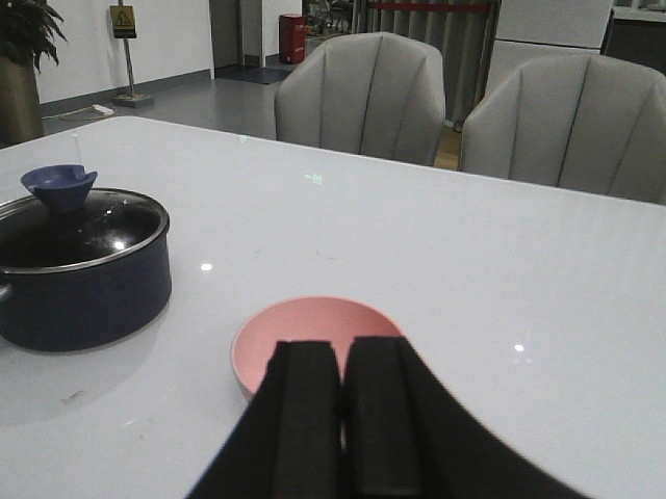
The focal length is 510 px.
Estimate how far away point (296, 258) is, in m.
0.618
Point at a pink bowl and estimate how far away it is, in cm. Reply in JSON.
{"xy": [331, 319], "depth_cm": 44.3}
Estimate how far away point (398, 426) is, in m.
0.086
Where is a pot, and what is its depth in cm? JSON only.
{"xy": [86, 278], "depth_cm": 41.8}
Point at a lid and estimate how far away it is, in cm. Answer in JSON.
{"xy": [43, 241], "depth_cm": 43.5}
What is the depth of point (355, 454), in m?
0.081
